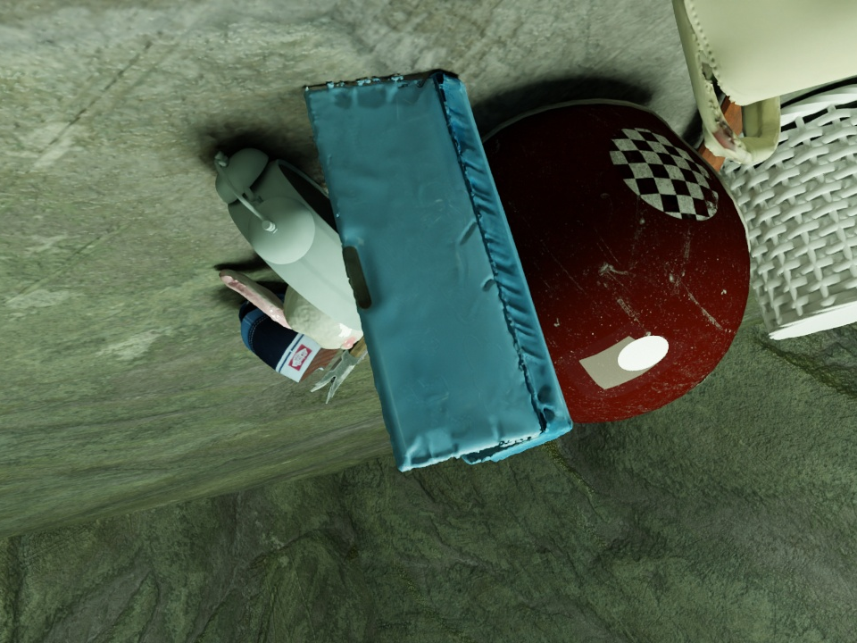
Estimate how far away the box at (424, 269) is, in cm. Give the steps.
Opposite edges: (386, 75), (494, 460)
Real span across the view ≈ 23.9 cm
Span in pixels = sqrt((494 - 386)^2 + (460 - 75)^2) = 400 px
Focal length ≈ 820 px
Depth = focal length * real span / span in pixels = 820 * 23.9 / 400 = 49.0 cm
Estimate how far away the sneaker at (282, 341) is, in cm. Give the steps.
Opposite edges: (238, 315), (328, 363)
Real span across the view ≈ 10.8 cm
Span in pixels = sqrt((328 - 238)^2 + (363 - 315)^2) = 102 px
Depth = focal length * real span / span in pixels = 820 * 10.8 / 102 = 86.8 cm
